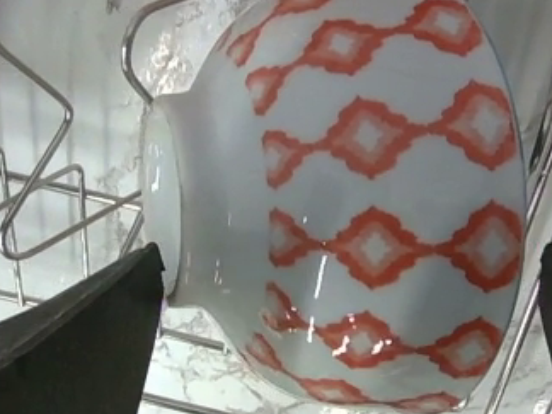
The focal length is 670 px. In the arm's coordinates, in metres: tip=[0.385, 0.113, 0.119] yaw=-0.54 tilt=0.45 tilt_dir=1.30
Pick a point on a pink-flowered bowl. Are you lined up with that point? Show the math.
Pink-flowered bowl: at (334, 179)
Going straight down, the gripper lands at: (348, 264)
Error right in the picture: about -0.001 m
Error up in the picture: about 0.027 m
Picture right, in the arm's axes = (cos(yaw), sin(yaw)) = (cos(-0.54), sin(-0.54)) = (0.858, -0.514)
Picture up, in the arm's axes = (-sin(yaw), cos(yaw)) = (0.514, 0.858)
Move = error right * picture right + error up * picture up = -0.001 * (0.858, -0.514) + 0.027 * (0.514, 0.858) = (0.013, 0.024) m
New position = tip + move = (0.385, 0.113) + (0.013, 0.024) = (0.398, 0.137) m
Distance to move = sqrt(0.013^2 + 0.024^2) = 0.027 m
Lined up (within 0.02 m)? 0.027 >= 0.02, so no
